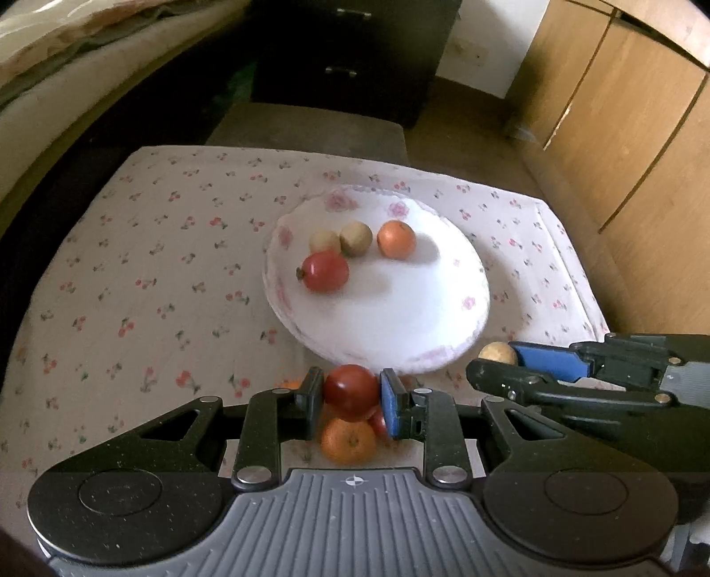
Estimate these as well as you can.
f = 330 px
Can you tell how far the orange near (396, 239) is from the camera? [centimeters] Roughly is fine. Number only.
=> 28
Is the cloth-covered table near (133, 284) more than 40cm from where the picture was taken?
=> No.
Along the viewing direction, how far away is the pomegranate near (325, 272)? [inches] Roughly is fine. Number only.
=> 10
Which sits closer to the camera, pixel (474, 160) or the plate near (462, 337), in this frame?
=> plate near (462, 337)
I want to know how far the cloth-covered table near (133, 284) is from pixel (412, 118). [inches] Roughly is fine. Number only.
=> 40
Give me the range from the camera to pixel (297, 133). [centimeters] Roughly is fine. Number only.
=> 42
